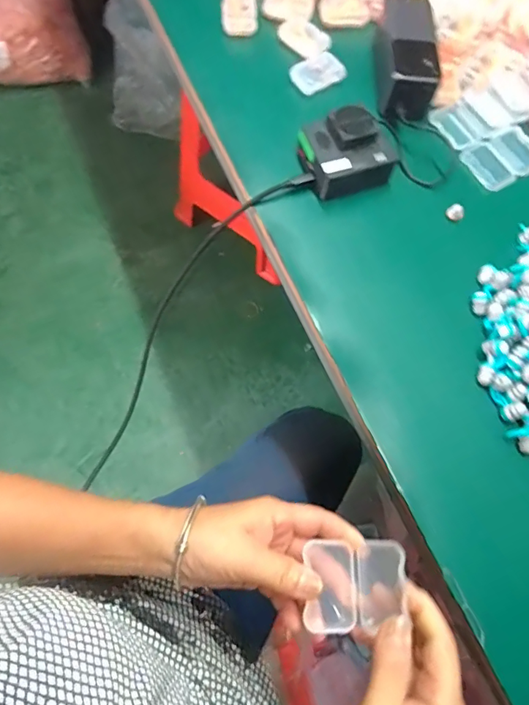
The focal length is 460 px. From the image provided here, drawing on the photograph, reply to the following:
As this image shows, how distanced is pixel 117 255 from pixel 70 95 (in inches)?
23.54

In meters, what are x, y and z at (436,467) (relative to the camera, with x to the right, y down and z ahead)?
(0.140, 0.093, 0.374)

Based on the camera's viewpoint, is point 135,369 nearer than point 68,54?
Yes

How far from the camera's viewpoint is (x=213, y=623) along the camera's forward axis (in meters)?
0.403

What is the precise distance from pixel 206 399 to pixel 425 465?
2.652 ft

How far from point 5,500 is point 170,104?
133.0cm

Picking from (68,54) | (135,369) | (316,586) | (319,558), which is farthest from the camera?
(68,54)

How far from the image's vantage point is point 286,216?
446 mm

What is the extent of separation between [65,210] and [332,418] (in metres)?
1.060

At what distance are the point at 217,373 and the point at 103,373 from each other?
0.920ft

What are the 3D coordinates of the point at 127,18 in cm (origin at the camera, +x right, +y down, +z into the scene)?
(-41.0, -100.2, 137.6)

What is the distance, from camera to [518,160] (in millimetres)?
485

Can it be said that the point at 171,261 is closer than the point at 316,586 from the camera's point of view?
No

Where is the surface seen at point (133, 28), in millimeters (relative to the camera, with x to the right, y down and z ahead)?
(-381, -941, 1333)

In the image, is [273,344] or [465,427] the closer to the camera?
[465,427]

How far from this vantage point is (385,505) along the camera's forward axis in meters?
0.701

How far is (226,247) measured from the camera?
122.9 cm

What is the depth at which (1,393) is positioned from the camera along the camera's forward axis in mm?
1141

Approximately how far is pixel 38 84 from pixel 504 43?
1.391 meters

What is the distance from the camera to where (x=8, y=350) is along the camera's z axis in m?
1.162

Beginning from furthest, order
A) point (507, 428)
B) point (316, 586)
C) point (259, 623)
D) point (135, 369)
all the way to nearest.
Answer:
1. point (135, 369)
2. point (259, 623)
3. point (507, 428)
4. point (316, 586)

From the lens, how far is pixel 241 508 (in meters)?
0.323

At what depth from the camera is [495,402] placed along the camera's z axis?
1.270 feet
